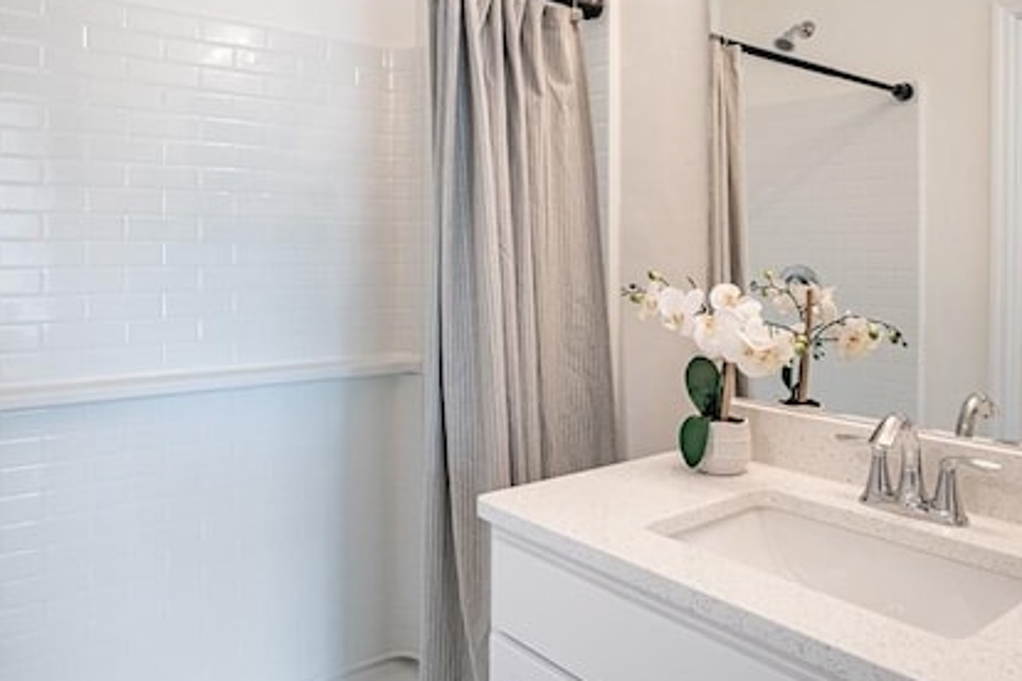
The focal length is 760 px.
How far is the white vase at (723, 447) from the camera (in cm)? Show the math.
Edges: (694, 467), (748, 467)
Physical size ≈ 9.8 cm
Size in pixels = 748 - 694 = 54 px
Distance from the camera = focal length · physical size / size in pixels = 760 · 9.8 / 54 = 137.9 cm
